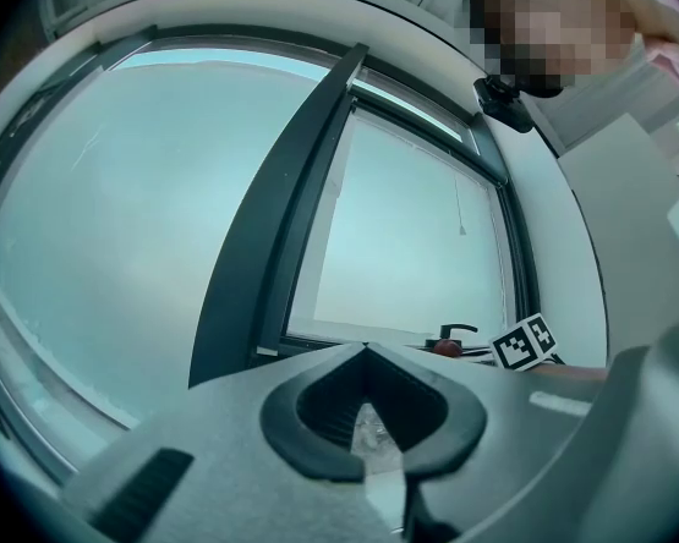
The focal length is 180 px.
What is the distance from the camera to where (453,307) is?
0.49 m

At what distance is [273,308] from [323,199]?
11.50 inches

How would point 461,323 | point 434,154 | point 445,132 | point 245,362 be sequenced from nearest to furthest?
point 245,362, point 461,323, point 445,132, point 434,154

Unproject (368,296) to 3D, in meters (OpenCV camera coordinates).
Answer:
(0.068, 0.059, 0.424)

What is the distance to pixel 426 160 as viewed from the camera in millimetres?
611

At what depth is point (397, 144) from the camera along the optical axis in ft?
1.92

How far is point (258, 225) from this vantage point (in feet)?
0.91

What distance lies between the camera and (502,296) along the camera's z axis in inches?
22.61

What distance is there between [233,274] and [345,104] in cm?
57.8

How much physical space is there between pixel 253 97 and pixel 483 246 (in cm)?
97.9

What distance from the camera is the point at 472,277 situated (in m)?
0.54

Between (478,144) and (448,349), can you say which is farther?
(478,144)

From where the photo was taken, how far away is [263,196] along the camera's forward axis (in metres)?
0.29

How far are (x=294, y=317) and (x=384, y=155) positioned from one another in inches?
22.57

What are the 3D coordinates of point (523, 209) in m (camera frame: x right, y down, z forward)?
(0.837, -0.273, 0.584)

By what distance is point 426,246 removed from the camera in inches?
19.96

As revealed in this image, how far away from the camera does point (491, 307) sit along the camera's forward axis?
541mm

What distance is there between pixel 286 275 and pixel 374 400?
0.24 m

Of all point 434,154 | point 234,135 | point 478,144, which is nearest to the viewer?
point 234,135

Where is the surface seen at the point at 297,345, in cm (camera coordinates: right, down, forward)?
(-6.9, 12.1, 29.3)

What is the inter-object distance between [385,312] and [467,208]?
0.57 meters

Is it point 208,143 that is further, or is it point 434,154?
point 434,154

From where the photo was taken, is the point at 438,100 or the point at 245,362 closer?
the point at 245,362
